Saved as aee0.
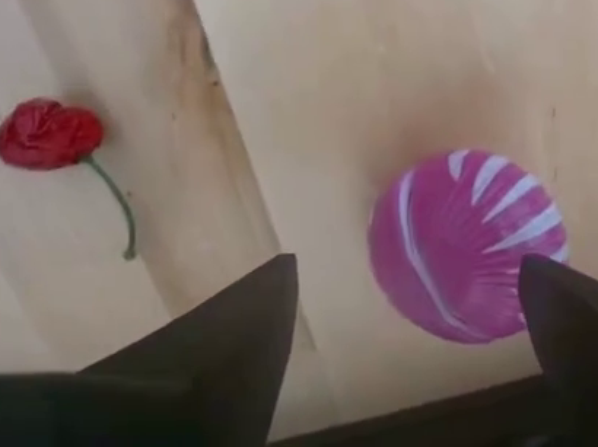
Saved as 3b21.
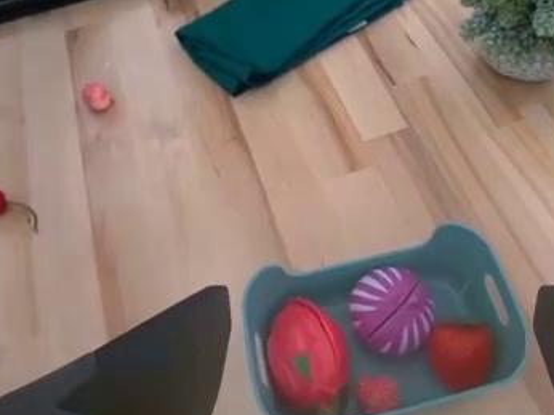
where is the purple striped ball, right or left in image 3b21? right
